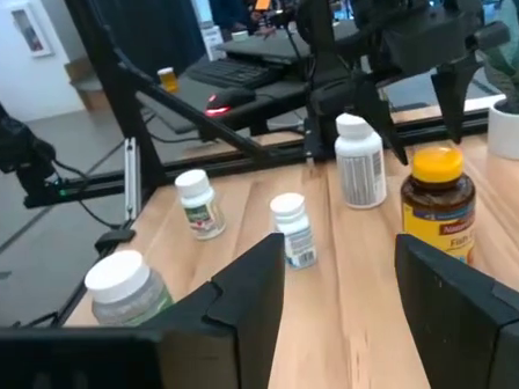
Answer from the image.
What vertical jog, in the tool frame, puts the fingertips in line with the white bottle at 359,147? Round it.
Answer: Shift 7 cm down.
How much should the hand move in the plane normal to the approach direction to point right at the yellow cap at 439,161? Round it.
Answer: The gripper should go 11 cm right and 5 cm down.
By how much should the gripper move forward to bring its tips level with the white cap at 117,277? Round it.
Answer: It's 17 cm.
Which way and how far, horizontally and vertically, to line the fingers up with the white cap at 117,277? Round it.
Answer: Approximately 17 cm left and 13 cm down.
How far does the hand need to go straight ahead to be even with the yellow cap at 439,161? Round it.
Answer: Around 24 cm forward.
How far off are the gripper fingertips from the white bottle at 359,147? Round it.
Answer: Close to 40 cm.
